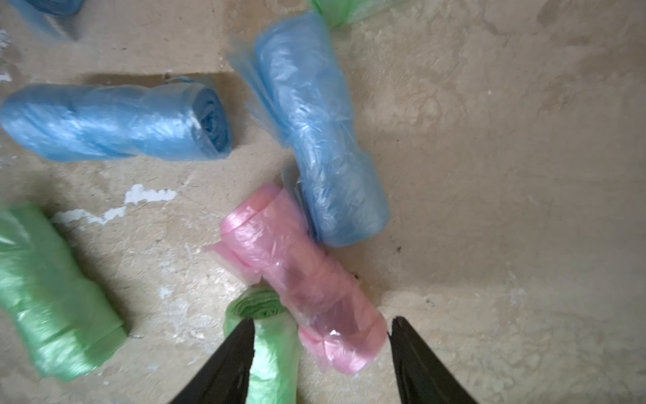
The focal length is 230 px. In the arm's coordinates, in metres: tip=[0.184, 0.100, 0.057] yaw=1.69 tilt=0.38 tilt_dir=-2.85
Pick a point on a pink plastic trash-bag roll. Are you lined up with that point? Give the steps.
Pink plastic trash-bag roll: at (267, 247)
Where the gripper would land: (325, 302)
Gap right in the image ≈ -0.028 m
Gap up in the image ≈ 0.029 m
Image right, in the arm's axes = (cos(yaw), sin(yaw)) = (cos(1.69), sin(1.69)) = (-0.119, 0.993)
Image up, in the arm's axes = (-sin(yaw), cos(yaw)) = (-0.993, -0.119)
Move = gap right · image right + gap up · image up = -0.028 · (-0.119, 0.993) + 0.029 · (-0.993, -0.119) = (-0.025, -0.031) m
New position = tip + move = (0.184, 0.100) + (-0.025, -0.031) = (0.159, 0.069) m
Distance to move = √((-0.025)² + (-0.031)²) = 0.040 m
Lined up (within 0.02 m)? 0.040 ≥ 0.02, so no
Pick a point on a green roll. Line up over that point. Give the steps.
Green roll: at (68, 322)
Where the gripper would land: (325, 302)
Gap right in the image ≈ -0.149 m
Gap up in the image ≈ -0.018 m
Image right, in the arm's axes = (cos(yaw), sin(yaw)) = (cos(1.69), sin(1.69)) = (-0.119, 0.993)
Image up, in the arm's axes = (-sin(yaw), cos(yaw)) = (-0.993, -0.119)
Move = gap right · image right + gap up · image up = -0.149 · (-0.119, 0.993) + (-0.018) · (-0.993, -0.119) = (0.036, -0.146) m
New position = tip + move = (0.184, 0.100) + (0.036, -0.146) = (0.220, -0.046) m
Distance to move = √(0.036² + (-0.146)²) = 0.150 m
Lined up before the move (within 0.02 m)? 0.150 ≥ 0.02, so no
